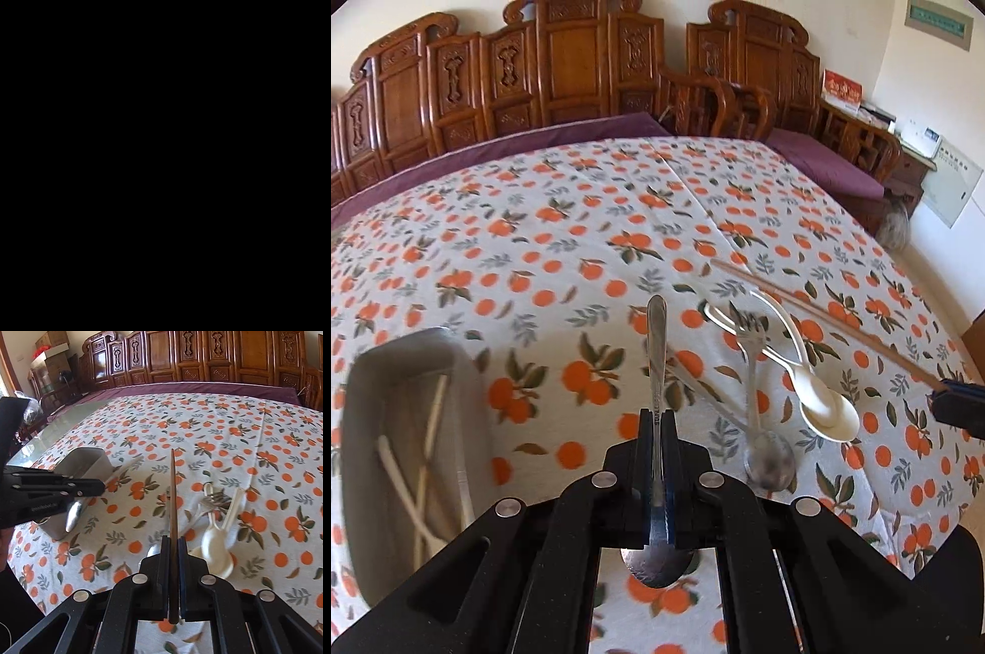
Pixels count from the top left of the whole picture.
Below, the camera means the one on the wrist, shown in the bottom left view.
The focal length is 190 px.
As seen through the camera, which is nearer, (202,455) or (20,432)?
(202,455)

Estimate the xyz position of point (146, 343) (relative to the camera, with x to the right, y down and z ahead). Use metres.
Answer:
(-0.143, -1.220, 1.182)

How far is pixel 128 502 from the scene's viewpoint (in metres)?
0.34

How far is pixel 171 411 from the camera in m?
0.57

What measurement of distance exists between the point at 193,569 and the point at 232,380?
133.4cm

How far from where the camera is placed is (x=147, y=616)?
67 mm

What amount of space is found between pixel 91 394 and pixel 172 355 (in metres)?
0.93

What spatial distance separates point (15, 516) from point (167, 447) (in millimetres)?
360

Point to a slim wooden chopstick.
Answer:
(172, 491)

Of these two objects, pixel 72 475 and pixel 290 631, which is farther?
pixel 72 475

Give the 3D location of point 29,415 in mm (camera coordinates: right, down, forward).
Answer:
(-1406, -811, 1511)

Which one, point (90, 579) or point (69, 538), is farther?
point (69, 538)

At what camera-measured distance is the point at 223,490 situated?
30.5 cm

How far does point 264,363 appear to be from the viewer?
860mm

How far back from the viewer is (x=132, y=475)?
0.39m

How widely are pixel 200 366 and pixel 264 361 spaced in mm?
457

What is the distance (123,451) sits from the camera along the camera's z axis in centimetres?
46.1

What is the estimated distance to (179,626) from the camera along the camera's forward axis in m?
0.18
